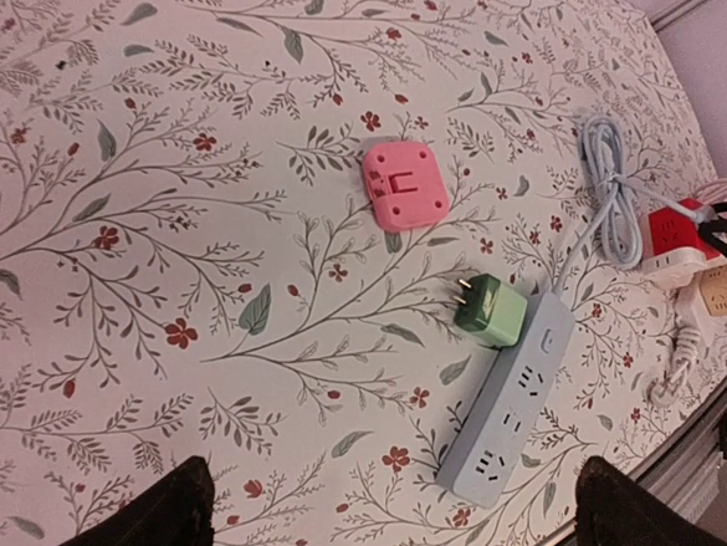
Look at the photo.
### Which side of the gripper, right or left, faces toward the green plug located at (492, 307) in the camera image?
right

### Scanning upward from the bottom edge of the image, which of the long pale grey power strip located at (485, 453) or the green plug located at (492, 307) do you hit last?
the green plug

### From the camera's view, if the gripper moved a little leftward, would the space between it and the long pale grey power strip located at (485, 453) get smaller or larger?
larger

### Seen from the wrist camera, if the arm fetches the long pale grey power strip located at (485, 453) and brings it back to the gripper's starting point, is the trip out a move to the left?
no

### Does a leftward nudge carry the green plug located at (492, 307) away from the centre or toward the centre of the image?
toward the centre

